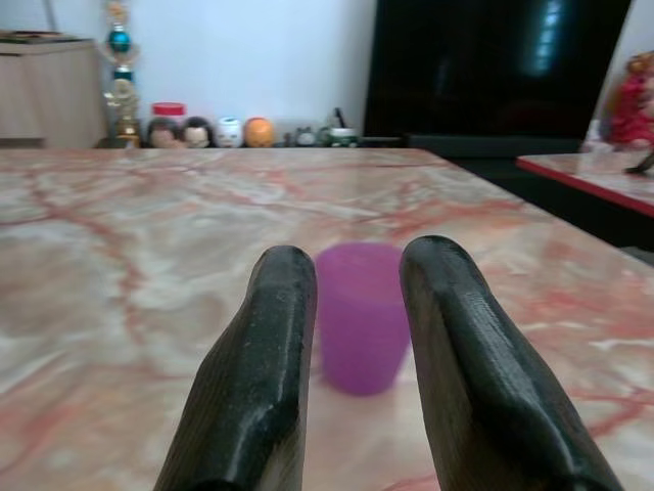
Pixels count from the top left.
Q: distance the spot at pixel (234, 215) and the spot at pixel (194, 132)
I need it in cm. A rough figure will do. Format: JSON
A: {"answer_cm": 92}
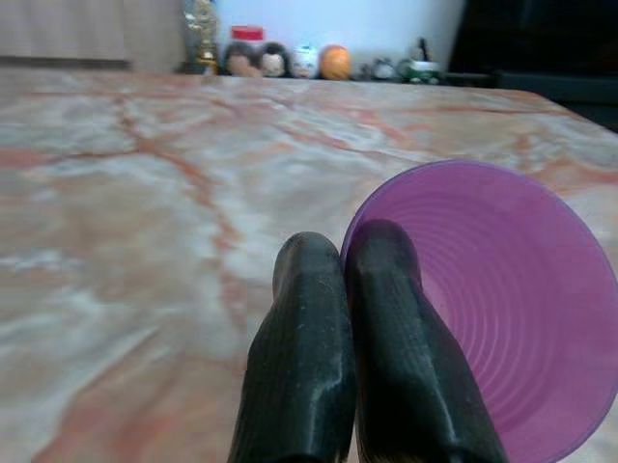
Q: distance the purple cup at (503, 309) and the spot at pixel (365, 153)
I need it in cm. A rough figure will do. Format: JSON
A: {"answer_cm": 36}
